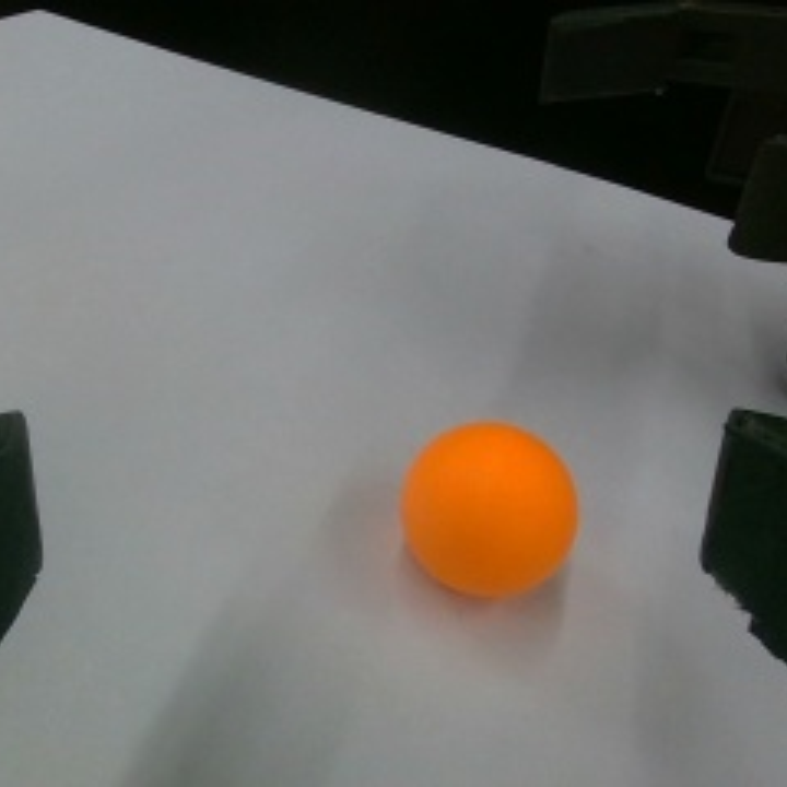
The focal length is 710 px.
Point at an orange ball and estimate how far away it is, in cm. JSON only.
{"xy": [490, 490], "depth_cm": 15.3}
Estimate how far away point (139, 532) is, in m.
0.17
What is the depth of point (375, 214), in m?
0.32
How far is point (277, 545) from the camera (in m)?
0.18
